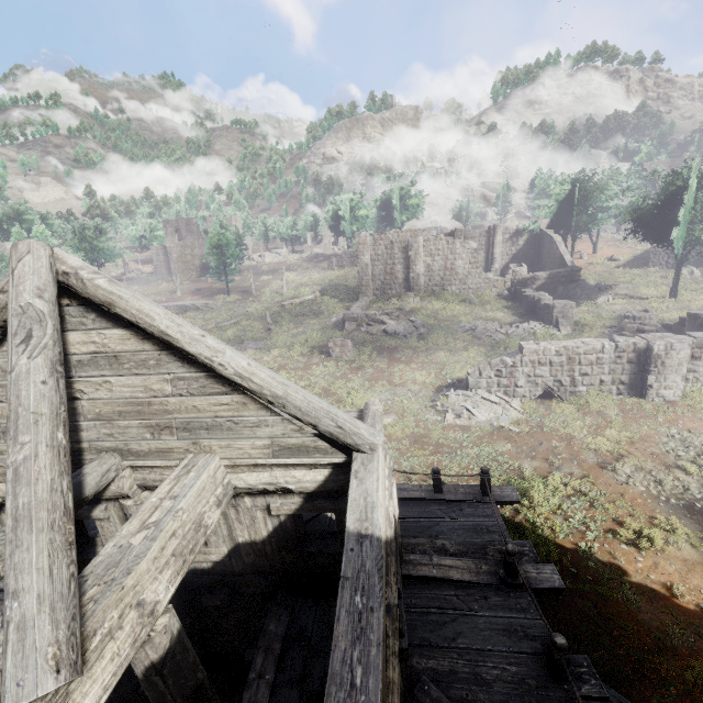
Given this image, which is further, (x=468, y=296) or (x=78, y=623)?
(x=468, y=296)

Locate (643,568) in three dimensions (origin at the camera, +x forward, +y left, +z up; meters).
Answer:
(8.12, -6.74, -5.01)

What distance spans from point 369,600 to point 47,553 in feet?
8.74

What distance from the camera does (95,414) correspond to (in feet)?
17.7

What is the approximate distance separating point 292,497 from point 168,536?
201 centimetres

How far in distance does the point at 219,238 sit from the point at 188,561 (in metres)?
50.8

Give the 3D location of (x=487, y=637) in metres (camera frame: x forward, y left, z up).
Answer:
(5.47, -2.11, -4.45)

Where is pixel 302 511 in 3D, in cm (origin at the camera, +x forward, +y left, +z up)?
(568, 79, -258)

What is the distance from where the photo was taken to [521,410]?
15.1 metres

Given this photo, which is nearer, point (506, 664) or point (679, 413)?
point (506, 664)

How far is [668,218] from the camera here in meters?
25.5

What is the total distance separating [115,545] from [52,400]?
1.67 meters

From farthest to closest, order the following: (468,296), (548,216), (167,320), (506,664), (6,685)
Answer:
(548,216), (468,296), (506,664), (167,320), (6,685)

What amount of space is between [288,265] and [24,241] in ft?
210

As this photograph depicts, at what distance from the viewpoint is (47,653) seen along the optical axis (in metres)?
2.51

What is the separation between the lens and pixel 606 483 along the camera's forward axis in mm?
10664

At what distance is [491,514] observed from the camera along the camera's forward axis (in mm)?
7973

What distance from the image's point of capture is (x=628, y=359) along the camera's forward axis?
14508 mm

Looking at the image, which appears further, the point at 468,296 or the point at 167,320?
the point at 468,296

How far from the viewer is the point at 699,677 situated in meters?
6.11

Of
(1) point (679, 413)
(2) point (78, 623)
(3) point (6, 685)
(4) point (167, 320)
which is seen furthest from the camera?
(1) point (679, 413)

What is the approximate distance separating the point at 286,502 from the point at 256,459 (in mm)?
945

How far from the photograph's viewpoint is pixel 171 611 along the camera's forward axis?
4.00 metres
